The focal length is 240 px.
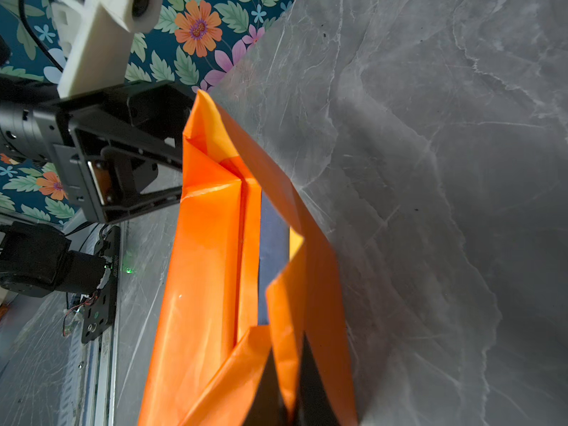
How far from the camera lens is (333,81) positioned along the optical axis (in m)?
0.330

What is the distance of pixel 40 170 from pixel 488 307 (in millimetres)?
873

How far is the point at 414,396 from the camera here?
0.551 feet

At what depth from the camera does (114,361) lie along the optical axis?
0.358m

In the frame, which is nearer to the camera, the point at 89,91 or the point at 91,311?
the point at 89,91

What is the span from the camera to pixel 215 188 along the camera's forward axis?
13.7 centimetres

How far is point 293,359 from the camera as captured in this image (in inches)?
2.72

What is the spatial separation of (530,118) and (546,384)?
0.183 m

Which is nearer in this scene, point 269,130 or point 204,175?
point 204,175

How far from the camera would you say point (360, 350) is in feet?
0.644

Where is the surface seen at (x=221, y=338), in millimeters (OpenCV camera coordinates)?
(-25, 48, 100)

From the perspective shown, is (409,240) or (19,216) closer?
(409,240)

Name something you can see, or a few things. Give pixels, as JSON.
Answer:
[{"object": "box", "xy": [273, 258]}]

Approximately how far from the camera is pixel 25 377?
1.567ft

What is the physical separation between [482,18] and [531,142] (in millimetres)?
157

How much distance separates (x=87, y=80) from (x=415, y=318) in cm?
28.4

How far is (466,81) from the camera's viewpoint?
227mm

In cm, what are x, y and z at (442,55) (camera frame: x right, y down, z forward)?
(17.5, -16.4, 25.3)
